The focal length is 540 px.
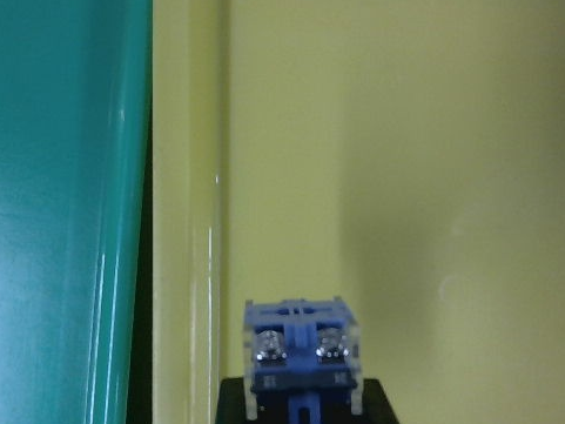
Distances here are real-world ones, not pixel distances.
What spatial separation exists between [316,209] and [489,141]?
0.09 m

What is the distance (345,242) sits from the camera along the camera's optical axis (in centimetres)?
24.7

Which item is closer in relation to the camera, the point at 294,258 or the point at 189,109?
the point at 189,109

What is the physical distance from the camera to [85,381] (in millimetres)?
241

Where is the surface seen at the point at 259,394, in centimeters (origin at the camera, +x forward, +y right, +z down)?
(14.1, -0.6, 4.7)

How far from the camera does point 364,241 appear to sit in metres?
0.25

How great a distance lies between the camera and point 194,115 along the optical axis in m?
0.22

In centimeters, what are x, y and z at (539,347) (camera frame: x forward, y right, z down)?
(25.7, 12.0, 6.3)

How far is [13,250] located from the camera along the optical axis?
0.24 meters

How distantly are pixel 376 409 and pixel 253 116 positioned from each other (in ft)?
0.47

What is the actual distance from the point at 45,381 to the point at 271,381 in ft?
0.49

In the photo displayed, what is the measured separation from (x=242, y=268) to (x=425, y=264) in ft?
0.28

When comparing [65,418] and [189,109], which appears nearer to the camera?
[189,109]

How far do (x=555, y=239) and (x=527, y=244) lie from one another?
0.01m

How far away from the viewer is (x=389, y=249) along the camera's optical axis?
249 millimetres

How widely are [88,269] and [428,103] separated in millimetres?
169

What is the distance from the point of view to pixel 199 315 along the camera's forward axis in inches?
8.85

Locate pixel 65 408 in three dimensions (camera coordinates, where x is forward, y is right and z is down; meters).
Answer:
(0.242, -0.098, 0.089)

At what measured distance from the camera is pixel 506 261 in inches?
9.99

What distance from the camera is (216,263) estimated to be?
239 mm
